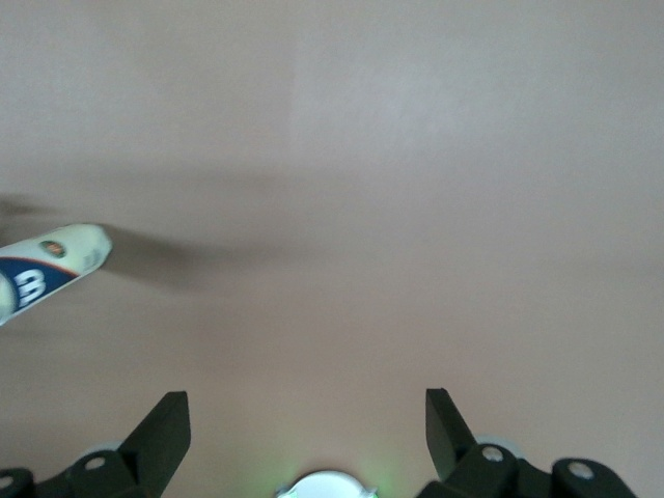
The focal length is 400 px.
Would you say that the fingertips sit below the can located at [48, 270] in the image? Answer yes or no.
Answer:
yes
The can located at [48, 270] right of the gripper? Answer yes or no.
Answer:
no
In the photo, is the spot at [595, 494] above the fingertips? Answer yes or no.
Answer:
no
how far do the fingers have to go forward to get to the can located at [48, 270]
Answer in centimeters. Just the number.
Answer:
30.8
